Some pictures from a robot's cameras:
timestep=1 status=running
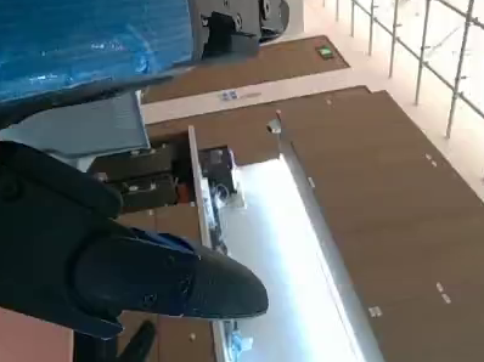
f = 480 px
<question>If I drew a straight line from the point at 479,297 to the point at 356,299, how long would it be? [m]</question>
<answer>0.56 m</answer>
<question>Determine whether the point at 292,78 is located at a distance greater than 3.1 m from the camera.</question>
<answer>yes</answer>
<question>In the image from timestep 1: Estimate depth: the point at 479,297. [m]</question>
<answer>2.35 m</answer>
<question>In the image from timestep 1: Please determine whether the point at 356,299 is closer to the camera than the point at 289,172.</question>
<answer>yes</answer>
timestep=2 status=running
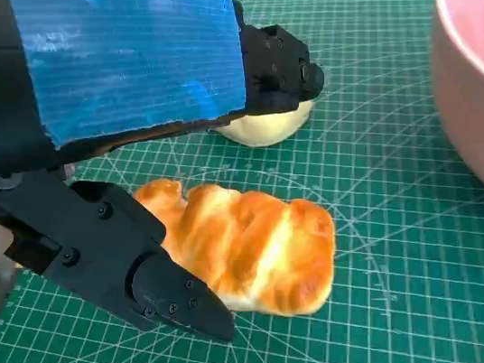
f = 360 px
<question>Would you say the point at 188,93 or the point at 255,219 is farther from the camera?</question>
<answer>the point at 255,219</answer>
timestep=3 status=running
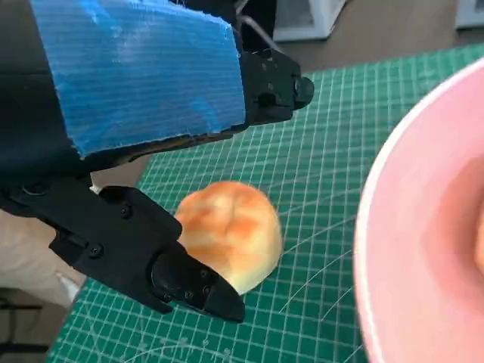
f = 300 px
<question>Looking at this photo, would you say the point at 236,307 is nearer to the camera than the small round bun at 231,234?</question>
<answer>yes</answer>
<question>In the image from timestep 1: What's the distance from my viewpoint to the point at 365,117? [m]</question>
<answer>3.64 m</answer>
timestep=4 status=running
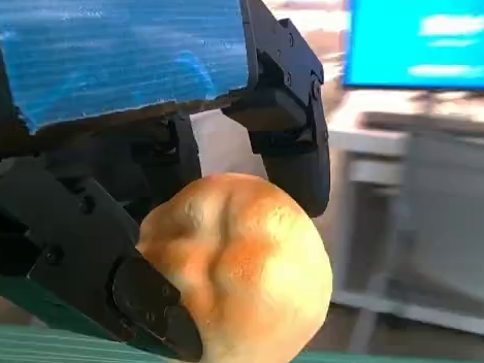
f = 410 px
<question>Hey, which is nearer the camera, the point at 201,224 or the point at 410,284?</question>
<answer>the point at 201,224</answer>
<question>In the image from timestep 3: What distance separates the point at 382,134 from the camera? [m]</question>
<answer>0.23 m</answer>
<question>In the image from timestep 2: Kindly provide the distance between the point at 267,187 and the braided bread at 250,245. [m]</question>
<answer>0.07 m</answer>
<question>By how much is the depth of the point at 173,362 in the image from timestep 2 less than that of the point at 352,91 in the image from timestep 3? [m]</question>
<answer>0.09 m</answer>
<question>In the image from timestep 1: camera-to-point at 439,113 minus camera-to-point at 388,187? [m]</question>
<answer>0.87 m</answer>
